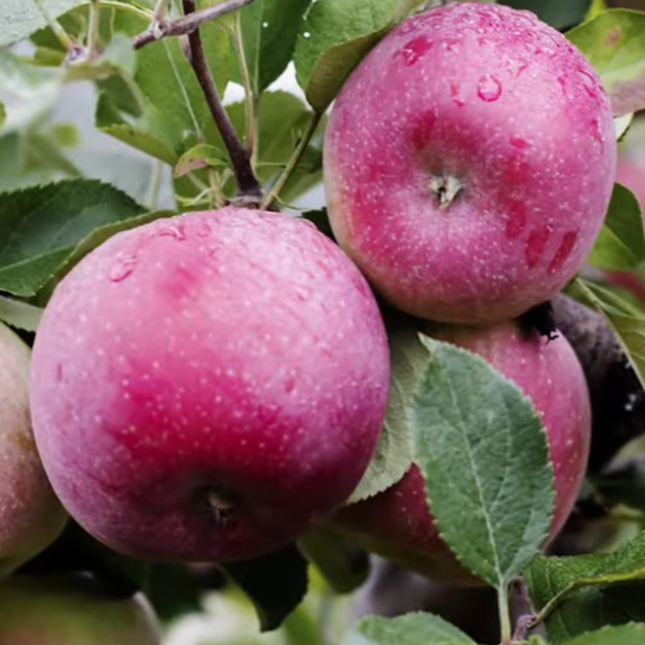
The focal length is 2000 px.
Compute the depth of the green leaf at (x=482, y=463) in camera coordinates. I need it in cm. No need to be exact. 41 centimetres
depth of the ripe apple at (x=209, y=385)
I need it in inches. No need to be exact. 16 inches
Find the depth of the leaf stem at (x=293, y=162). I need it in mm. 485 millimetres
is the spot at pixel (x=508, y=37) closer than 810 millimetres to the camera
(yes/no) Yes
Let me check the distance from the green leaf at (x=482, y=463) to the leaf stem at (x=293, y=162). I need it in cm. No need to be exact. 11 centimetres
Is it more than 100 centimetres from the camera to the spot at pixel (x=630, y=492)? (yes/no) No
